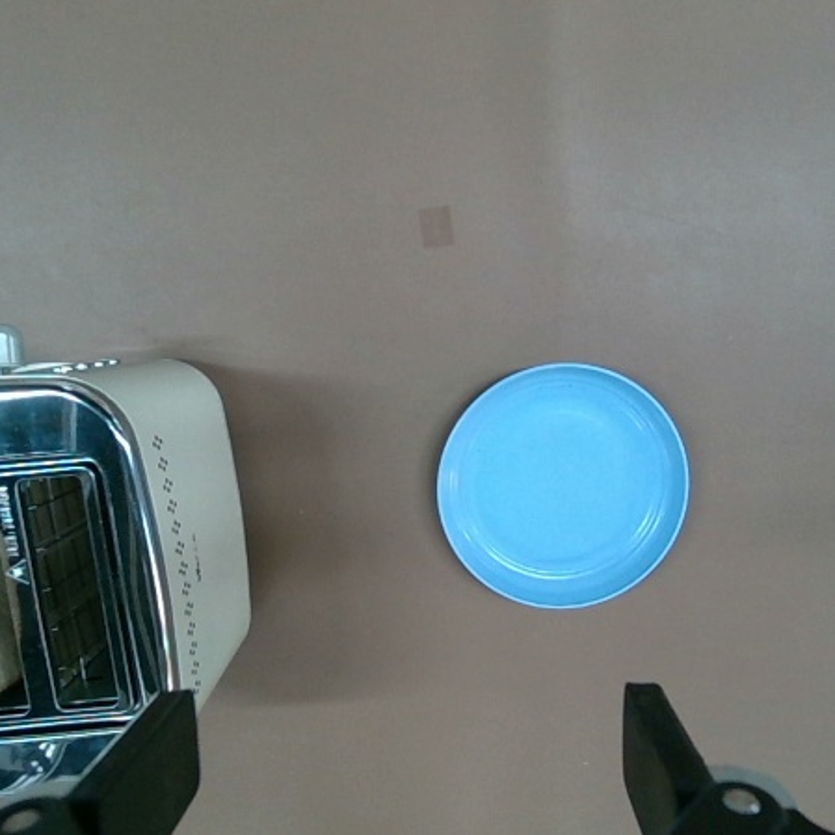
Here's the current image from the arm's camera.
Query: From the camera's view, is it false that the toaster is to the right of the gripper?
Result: yes
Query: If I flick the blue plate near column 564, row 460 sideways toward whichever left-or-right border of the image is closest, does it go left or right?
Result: right
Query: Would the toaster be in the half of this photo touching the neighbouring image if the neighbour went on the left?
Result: yes
